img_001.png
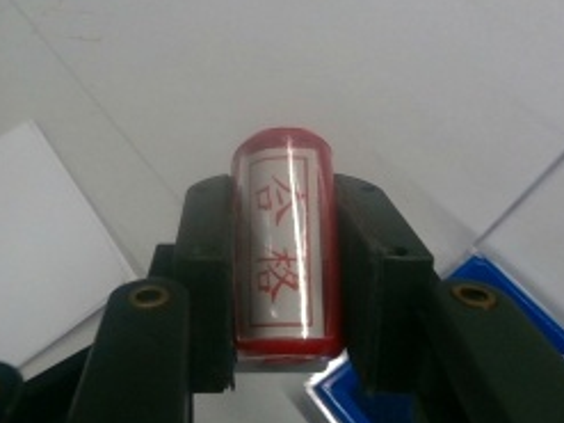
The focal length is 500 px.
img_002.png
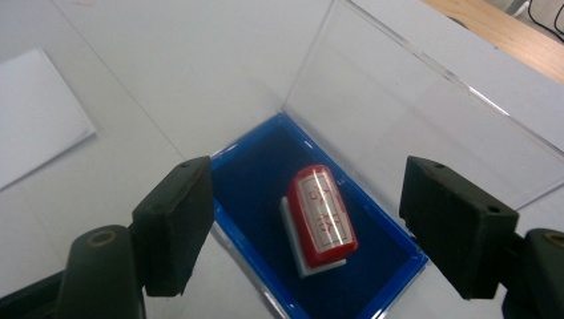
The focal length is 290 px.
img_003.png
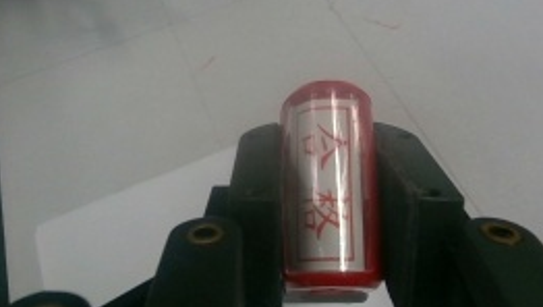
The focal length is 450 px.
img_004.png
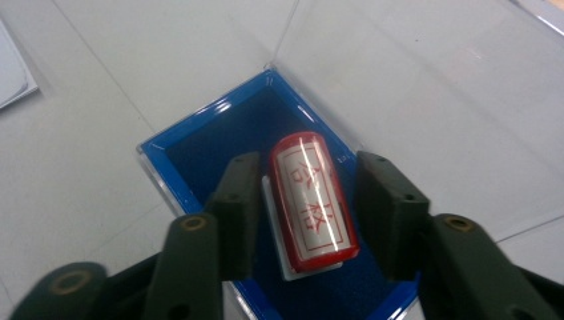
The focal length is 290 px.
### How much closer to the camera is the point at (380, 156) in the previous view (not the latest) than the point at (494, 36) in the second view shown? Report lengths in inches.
8.9 inches.

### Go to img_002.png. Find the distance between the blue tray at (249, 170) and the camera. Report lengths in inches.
7.3 inches.

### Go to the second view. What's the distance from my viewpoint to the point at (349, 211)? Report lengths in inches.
7.0 inches.

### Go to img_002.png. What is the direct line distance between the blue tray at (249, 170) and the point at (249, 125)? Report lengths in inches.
1.9 inches.

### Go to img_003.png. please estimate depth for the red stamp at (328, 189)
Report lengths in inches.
3.6 inches.

